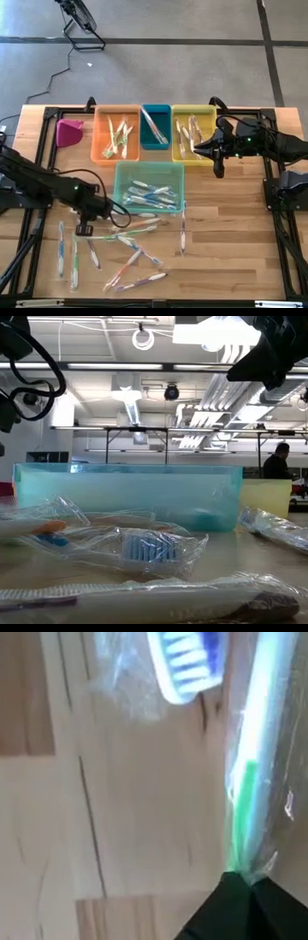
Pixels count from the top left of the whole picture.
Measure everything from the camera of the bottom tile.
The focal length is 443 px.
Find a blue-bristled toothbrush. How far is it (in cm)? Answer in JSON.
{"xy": [180, 638], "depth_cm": 9.6}
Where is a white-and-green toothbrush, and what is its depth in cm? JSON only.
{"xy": [259, 726], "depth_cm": 10.8}
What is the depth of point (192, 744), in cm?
11.2
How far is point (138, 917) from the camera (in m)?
0.123
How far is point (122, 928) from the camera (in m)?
0.124
